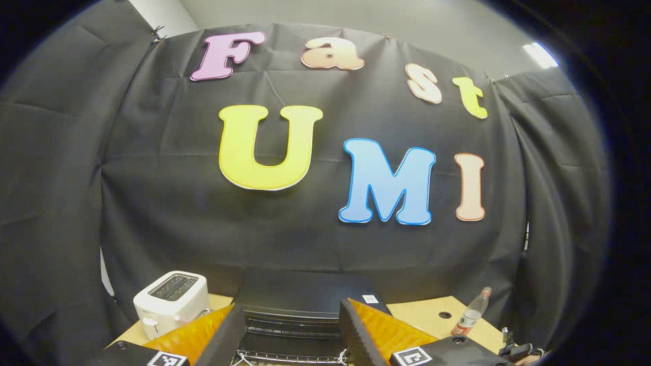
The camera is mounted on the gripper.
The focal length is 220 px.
Distance of the black electric oven at (303, 306) from the lens?
(1) 37.7 centimeters (2) 18.8 centimeters
=> (1)
Checking: how far is the white two-slot toaster at (170, 299) from my camera right now?
(1) 259.3 centimeters (2) 33.4 centimeters (3) 66.1 centimeters (4) 130.9 centimeters
=> (2)
Tell me how far into the scene the spot at pixel (420, 102) sits, measured from the camera.
(1) 337.0 centimeters (2) 75.7 centimeters (3) 159.8 centimeters (4) 710.9 centimeters
=> (2)
Which object has the greater depth, the spot at pixel (467, 250) or the spot at pixel (191, 246)?
(1) the spot at pixel (191, 246) (2) the spot at pixel (467, 250)
=> (2)
